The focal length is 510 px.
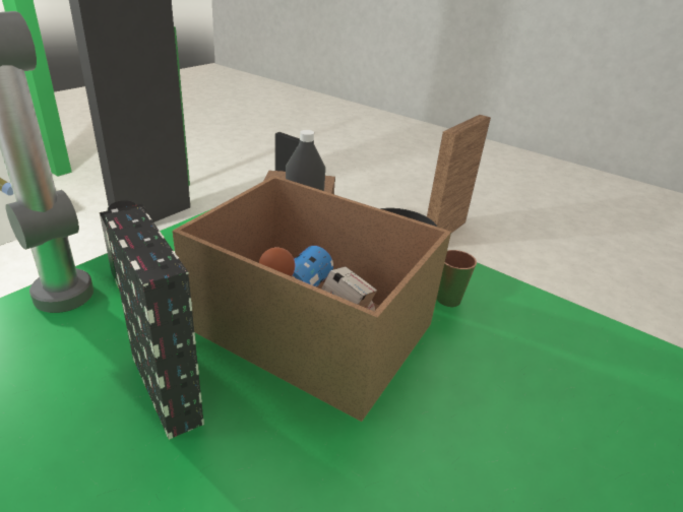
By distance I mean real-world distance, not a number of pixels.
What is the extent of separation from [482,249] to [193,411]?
2309 millimetres

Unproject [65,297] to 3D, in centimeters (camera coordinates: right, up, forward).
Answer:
(-55.2, -8.3, 97.8)

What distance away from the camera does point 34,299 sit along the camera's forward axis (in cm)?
97.5

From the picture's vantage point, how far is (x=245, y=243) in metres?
1.067

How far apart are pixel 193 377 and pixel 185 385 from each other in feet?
0.055

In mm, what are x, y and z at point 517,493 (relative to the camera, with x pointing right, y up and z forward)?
(253, -342, 755)

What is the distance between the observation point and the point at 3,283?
7.348 feet

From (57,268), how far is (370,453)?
68.7 cm

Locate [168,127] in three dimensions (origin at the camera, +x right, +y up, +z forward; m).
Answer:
(-0.923, 0.684, 2.644)

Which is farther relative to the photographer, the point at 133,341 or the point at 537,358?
the point at 537,358

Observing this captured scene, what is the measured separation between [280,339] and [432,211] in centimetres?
198.6

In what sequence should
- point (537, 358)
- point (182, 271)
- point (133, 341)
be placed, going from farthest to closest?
point (537, 358) → point (133, 341) → point (182, 271)

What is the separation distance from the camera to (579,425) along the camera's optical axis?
34.37 inches

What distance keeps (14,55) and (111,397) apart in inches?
22.62

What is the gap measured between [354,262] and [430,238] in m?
0.188

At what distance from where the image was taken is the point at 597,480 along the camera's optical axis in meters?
0.787

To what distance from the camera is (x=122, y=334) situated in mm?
953

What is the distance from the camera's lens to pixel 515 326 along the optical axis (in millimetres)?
1077

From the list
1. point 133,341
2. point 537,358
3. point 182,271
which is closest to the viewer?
point 182,271

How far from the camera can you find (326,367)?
32.24 inches

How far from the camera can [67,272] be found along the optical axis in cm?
98.2
